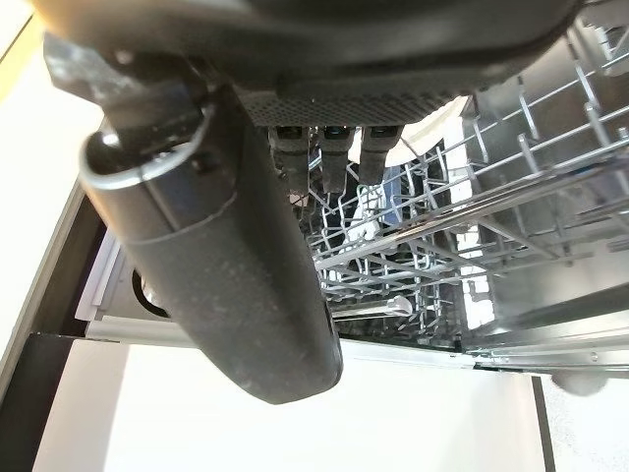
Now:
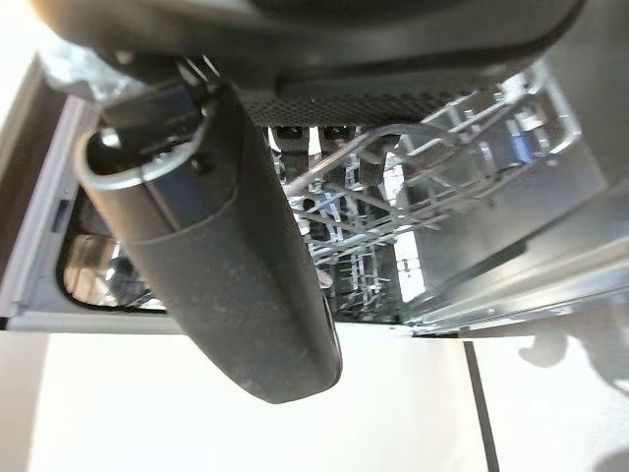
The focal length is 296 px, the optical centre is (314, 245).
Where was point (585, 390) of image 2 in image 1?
out of view
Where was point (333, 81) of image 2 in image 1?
on the gripper
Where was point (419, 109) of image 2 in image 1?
on the gripper
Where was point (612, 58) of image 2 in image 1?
out of view
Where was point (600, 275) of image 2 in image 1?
out of view
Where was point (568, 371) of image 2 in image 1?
out of view
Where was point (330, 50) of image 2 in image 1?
on the gripper
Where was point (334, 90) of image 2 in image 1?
on the gripper
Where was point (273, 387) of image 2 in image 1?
on the gripper
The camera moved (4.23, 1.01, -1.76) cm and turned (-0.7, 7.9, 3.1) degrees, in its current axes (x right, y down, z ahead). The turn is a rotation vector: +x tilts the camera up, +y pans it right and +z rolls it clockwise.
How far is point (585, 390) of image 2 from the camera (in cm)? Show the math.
Same point in image 1: out of view, so can't triangulate
Depth ≈ 60.6 cm
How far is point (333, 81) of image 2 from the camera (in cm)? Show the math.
Same point in image 1: it moves with the camera, so can't triangulate
Depth ≈ 5.8 cm
